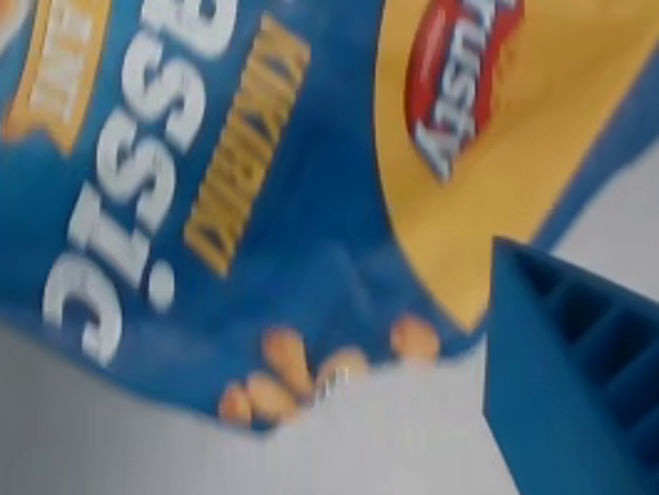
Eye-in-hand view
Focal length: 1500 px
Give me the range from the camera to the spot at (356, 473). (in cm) 36.9cm
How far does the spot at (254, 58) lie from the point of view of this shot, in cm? 30.8cm
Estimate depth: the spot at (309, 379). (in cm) 32.2cm
